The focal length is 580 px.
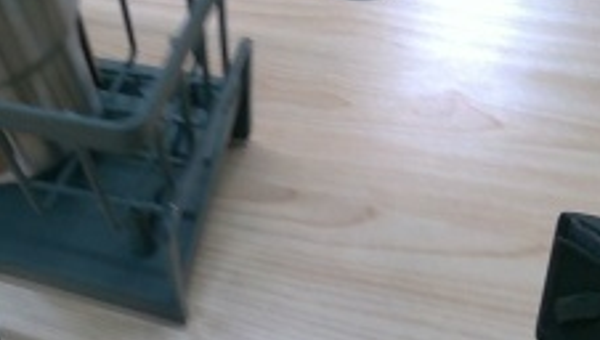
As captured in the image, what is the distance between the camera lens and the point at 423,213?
0.244 metres

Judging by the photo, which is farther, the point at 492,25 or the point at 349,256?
the point at 492,25

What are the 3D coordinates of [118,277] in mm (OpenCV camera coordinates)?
(-66, 39, 202)

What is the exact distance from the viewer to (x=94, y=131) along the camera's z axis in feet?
0.427

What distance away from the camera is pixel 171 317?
0.207 metres

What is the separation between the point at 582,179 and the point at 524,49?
8.2 cm

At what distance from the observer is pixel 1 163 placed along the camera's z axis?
0.173 metres

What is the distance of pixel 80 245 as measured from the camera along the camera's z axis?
207 millimetres

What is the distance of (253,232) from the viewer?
0.235 meters

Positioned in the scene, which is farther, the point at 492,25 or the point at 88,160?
the point at 492,25

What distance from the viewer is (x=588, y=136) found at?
0.273 meters

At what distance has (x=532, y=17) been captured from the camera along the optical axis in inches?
12.73

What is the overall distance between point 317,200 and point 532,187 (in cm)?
8.9

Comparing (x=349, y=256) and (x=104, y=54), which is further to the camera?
(x=104, y=54)

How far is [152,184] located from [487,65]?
0.180 metres

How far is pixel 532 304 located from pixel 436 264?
0.116ft

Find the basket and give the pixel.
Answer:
(187, 128)

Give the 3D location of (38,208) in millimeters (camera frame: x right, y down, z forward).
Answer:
(-98, 14, 204)
